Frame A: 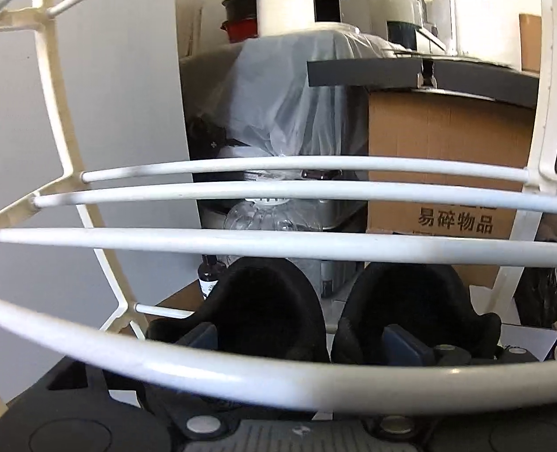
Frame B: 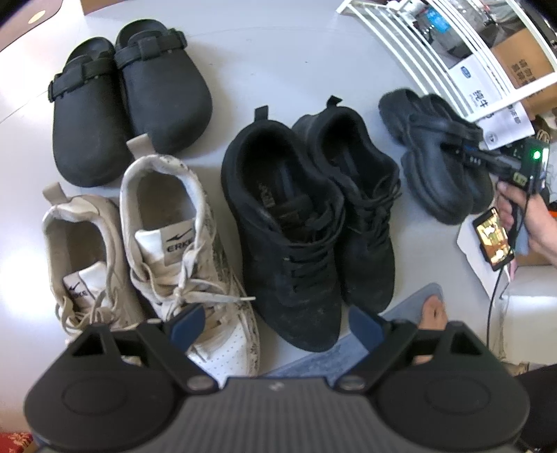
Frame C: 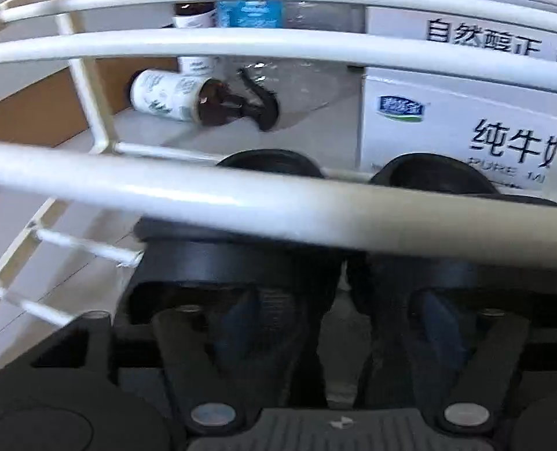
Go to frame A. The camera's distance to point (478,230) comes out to 17.5 inches.
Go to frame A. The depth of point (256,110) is 22.5 inches.
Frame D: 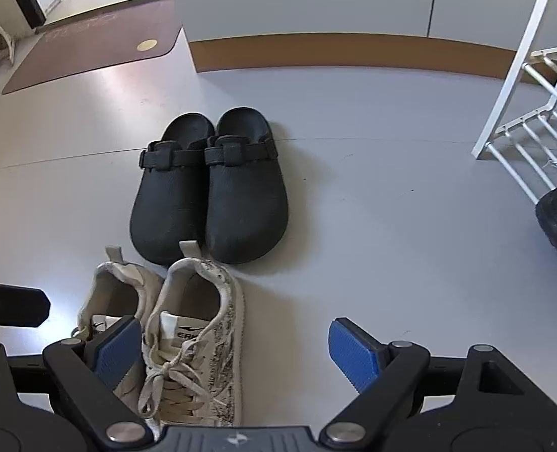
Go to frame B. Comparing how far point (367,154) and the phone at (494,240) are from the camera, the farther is the phone at (494,240).
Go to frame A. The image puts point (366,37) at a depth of 20.7 inches.
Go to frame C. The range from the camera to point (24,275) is 13.1 inches.
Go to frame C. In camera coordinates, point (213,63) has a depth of 19.2 inches.
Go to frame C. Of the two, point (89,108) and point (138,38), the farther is point (89,108).
